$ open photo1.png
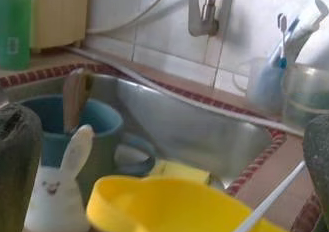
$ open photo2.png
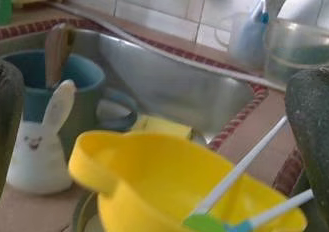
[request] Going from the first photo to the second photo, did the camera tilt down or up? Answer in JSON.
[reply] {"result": "down"}
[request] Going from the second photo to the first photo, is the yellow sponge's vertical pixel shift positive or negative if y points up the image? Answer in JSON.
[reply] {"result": "negative"}
